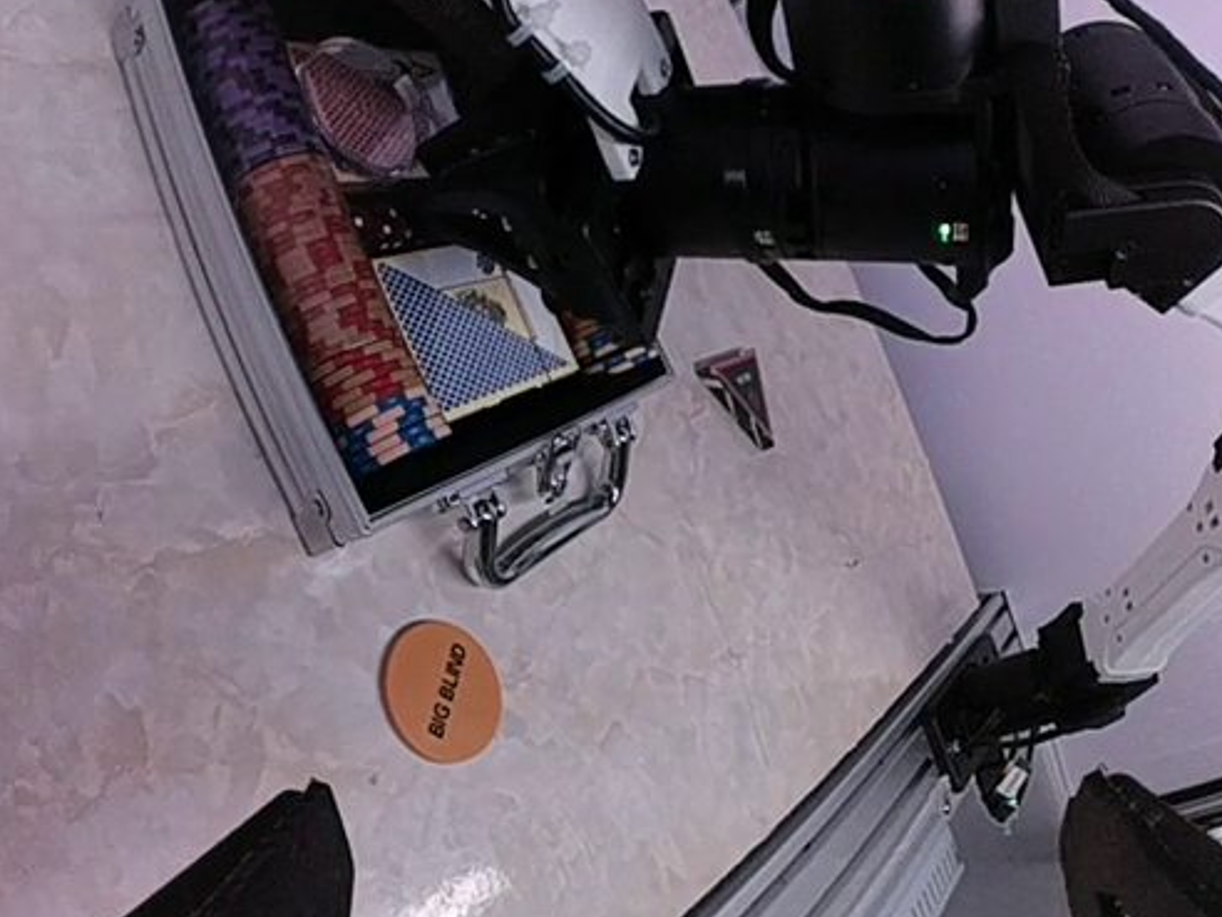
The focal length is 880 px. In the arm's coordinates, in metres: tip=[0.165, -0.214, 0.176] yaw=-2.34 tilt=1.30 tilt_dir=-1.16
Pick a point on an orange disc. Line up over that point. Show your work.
Orange disc: at (438, 674)
Spot straight below the gripper: (166, 860)
Error right in the picture ≈ 0.081 m
Error up in the picture ≈ 0.081 m
Picture right, in the arm's axes = (cos(yaw), sin(yaw)) = (cos(-2.34), sin(-2.34)) = (-0.696, -0.718)
Picture up, in the arm's axes = (-sin(yaw), cos(yaw)) = (0.718, -0.696)
Move = error right · picture right + error up · picture up = 0.081 · (-0.696, -0.718) + 0.081 · (0.718, -0.696) = (0.002, -0.115) m
New position = tip + move = (0.165, -0.214) + (0.002, -0.115) = (0.167, -0.329) m
Distance to move = √(0.002² + (-0.115)²) = 0.115 m
Lined up to begin with (within 0.02 m)? 0.115 ≥ 0.02, so no
